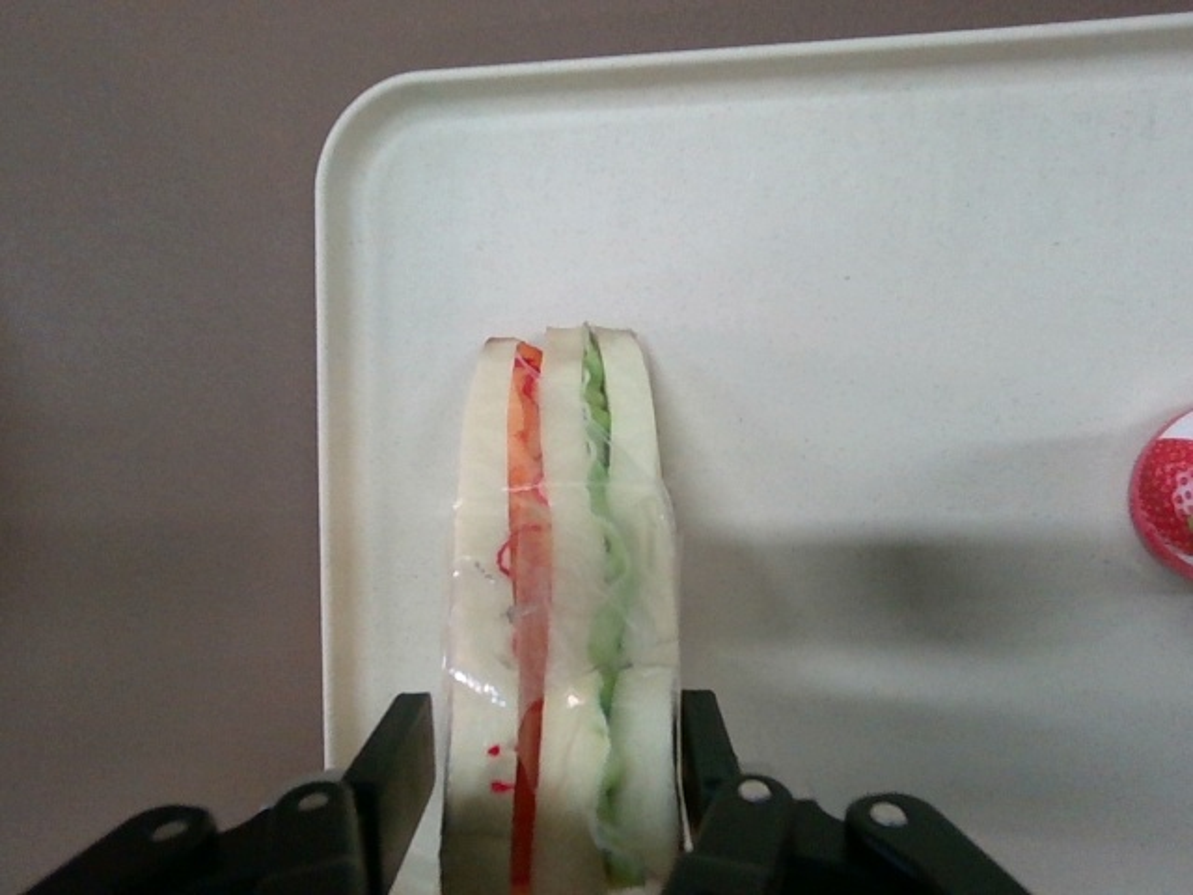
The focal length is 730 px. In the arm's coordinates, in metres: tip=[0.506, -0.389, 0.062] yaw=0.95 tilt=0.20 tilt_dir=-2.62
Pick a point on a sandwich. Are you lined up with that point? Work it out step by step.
Sandwich: pixel (562, 616)
Where the gripper would land: (548, 689)
Offset right in the picture ~ 0.009 m
Offset up in the picture ~ 0.024 m
Picture right, in the arm's axes = (cos(yaw), sin(yaw)) = (cos(0.95), sin(0.95)) = (0.582, 0.813)
Picture up, in the arm's axes = (-sin(yaw), cos(yaw)) = (-0.813, 0.582)
Move = offset right * picture right + offset up * picture up = 0.009 * (0.582, 0.813) + 0.024 * (-0.813, 0.582) = (-0.014, 0.021) m
Target = tip + move = (0.506, -0.389) + (-0.014, 0.021) = (0.492, -0.368) m
Length of the move = sqrt((-0.014)**2 + 0.021**2) = 0.025 m
Lined up (within 0.02 m)? 0.025 >= 0.02, so no
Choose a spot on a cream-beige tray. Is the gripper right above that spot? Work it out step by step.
Cream-beige tray: pixel (893, 278)
Where the gripper would land: (548, 689)
Offset right in the picture ~ 0.085 m
Offset up in the picture ~ 0.098 m
Picture right, in the arm's axes = (cos(yaw), sin(yaw)) = (cos(0.95), sin(0.95)) = (0.582, 0.813)
Picture up, in the arm's axes = (-sin(yaw), cos(yaw)) = (-0.813, 0.582)
Move = offset right * picture right + offset up * picture up = 0.085 * (0.582, 0.813) + 0.098 * (-0.813, 0.582) = (-0.030, 0.126) m
Target = tip + move = (0.506, -0.389) + (-0.030, 0.126) = (0.476, -0.263) m
Length of the move = sqrt((-0.030)**2 + 0.126**2) = 0.130 m
Lined up (within 0.02 m)? 0.130 >= 0.02, so no
